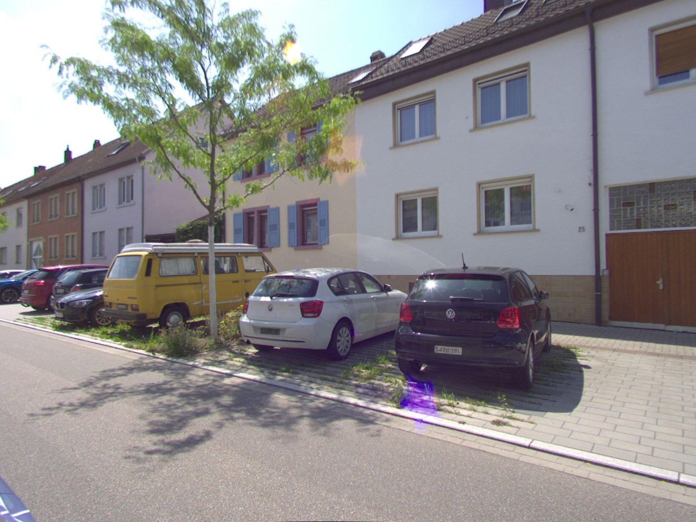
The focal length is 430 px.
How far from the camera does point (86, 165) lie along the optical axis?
103ft

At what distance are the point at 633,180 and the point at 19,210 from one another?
4311 cm

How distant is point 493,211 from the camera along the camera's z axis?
493 inches

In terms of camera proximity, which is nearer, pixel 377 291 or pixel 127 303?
pixel 377 291

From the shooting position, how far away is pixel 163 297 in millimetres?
9401

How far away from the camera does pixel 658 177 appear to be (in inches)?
380

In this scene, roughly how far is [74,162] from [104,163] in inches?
604

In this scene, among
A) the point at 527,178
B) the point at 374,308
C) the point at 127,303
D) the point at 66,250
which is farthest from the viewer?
the point at 66,250

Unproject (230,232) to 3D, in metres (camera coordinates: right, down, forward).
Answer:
(-5.14, -1.20, 18.74)

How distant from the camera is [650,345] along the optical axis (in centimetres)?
787

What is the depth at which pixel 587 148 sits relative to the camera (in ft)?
34.6

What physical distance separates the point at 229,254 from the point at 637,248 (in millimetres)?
9534

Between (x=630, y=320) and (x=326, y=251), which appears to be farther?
(x=326, y=251)

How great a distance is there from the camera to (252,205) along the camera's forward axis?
17.8 meters

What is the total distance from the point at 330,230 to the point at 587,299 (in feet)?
26.8

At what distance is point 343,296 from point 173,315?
15.4ft

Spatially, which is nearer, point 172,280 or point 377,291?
point 377,291

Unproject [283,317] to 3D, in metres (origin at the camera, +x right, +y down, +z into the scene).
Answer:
(-0.98, 0.84, 6.52)

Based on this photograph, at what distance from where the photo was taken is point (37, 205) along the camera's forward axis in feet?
110

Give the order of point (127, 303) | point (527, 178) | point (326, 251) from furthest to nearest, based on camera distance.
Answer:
1. point (326, 251)
2. point (527, 178)
3. point (127, 303)

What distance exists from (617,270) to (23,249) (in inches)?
1632

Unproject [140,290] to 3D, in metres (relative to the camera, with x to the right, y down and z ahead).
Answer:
(-4.41, 0.61, 9.01)

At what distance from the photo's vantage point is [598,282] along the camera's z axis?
409 inches
